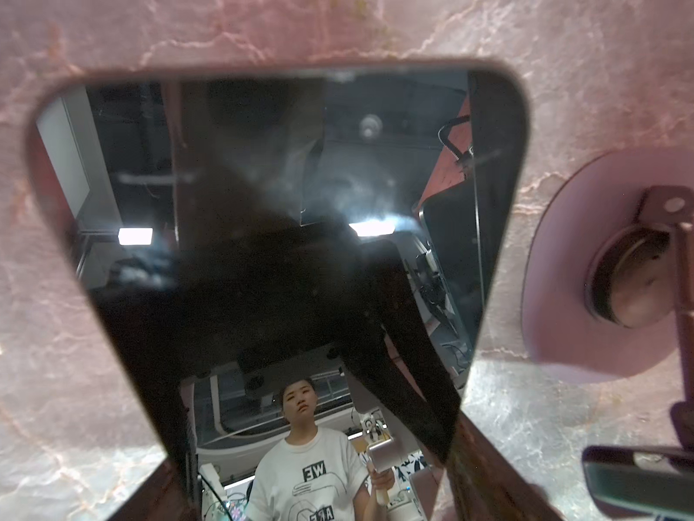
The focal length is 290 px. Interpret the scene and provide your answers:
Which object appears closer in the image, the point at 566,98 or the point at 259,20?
the point at 259,20

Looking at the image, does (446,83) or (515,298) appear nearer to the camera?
(446,83)

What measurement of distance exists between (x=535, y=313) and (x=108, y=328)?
14.0 cm

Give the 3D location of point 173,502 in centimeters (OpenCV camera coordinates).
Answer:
(-4.0, 5.2, 6.5)

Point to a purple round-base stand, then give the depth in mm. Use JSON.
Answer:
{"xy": [620, 270], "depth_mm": 104}

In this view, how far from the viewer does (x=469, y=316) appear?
10.5cm

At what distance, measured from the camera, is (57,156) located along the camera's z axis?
0.07m

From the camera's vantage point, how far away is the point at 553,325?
0.366 feet

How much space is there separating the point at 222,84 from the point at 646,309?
15.0cm

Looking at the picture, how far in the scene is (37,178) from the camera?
7.0cm

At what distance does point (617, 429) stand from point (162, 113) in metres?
0.20

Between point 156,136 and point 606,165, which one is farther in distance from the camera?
point 606,165

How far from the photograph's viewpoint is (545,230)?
10.2cm

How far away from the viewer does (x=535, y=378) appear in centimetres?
11.6

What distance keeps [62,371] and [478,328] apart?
133 millimetres

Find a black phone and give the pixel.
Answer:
[278, 252]

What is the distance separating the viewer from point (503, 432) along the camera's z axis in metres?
0.12

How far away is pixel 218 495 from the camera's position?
0.10 m

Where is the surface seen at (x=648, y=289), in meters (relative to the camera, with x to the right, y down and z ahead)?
(0.101, 0.009, 0.105)
